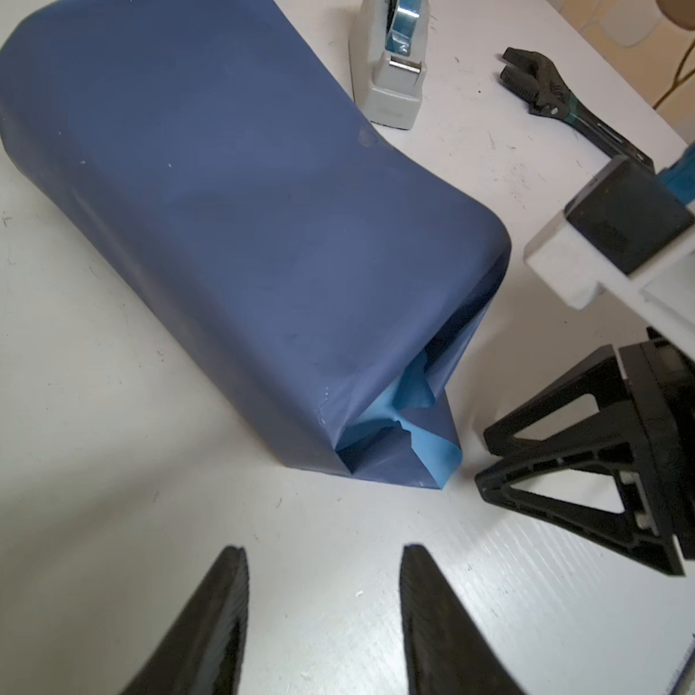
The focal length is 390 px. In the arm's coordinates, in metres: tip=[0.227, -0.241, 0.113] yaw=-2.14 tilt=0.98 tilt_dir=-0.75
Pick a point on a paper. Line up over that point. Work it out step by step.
Paper: pixel (242, 229)
Spot straight below the gripper: (264, 570)
Gap right in the image: about -0.029 m
Gap up in the image: about 0.119 m
Image right, in the arm's axes = (cos(yaw), sin(yaw)) = (cos(-2.14), sin(-2.14)) = (-0.539, -0.842)
Image up, in the arm's axes = (-sin(yaw), cos(yaw)) = (0.842, -0.539)
Move = gap right * image right + gap up * image up = -0.029 * (-0.539, -0.842) + 0.119 * (0.842, -0.539) = (0.116, -0.040) m
New position = tip + move = (0.227, -0.241) + (0.116, -0.040) = (0.343, -0.281) m
Length of the move = sqrt(0.116^2 + (-0.040)^2) = 0.123 m
Already lined up (within 0.02 m)? 0.123 >= 0.02, so no
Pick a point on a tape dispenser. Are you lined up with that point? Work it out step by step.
Tape dispenser: pixel (392, 65)
Spot straight below the gripper: (264, 570)
Gap right in the image: about 0.070 m
Gap up in the image: about 0.325 m
Image right, in the arm's axes = (cos(yaw), sin(yaw)) = (cos(-2.14), sin(-2.14)) = (-0.539, -0.842)
Image up, in the arm's axes = (-sin(yaw), cos(yaw)) = (0.842, -0.539)
Move = gap right * image right + gap up * image up = 0.070 * (-0.539, -0.842) + 0.325 * (0.842, -0.539) = (0.236, -0.234) m
New position = tip + move = (0.227, -0.241) + (0.236, -0.234) = (0.463, -0.475) m
Length of the move = sqrt(0.236^2 + (-0.234)^2) = 0.332 m
Lined up (within 0.02 m)? 0.332 >= 0.02, so no
